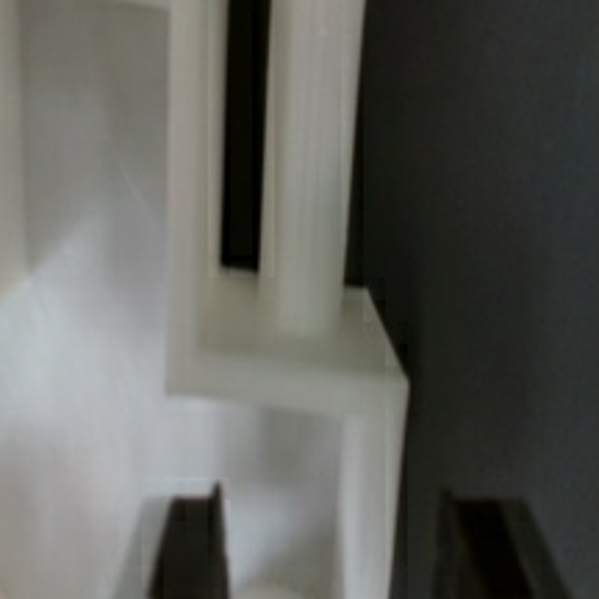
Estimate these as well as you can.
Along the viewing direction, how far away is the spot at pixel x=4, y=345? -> Close to 0.087 meters.
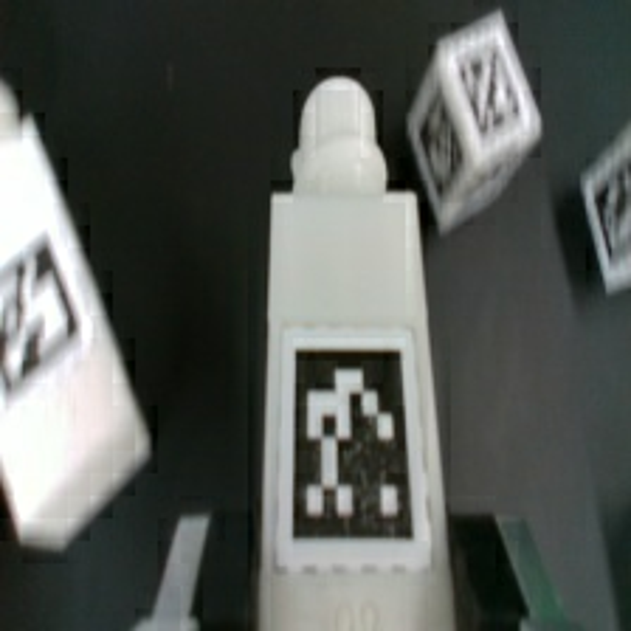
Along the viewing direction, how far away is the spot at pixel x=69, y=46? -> Close to 0.163 meters.
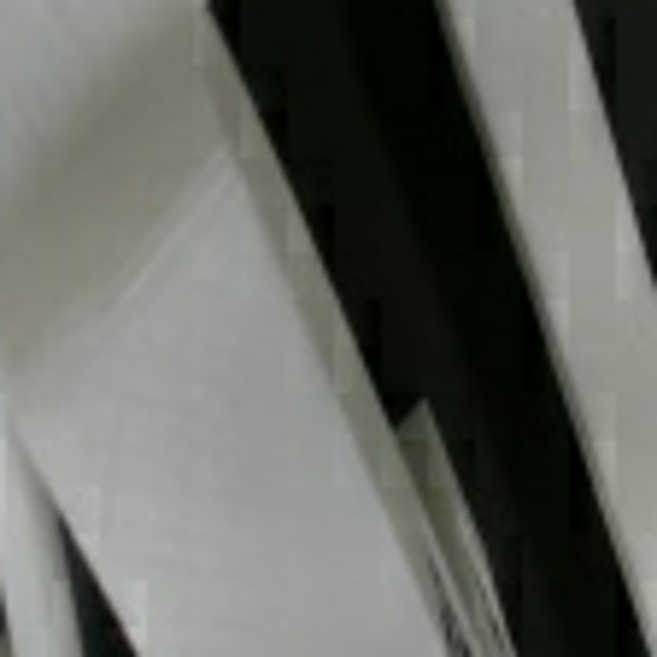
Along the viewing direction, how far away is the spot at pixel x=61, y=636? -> Close to 0.125 meters.
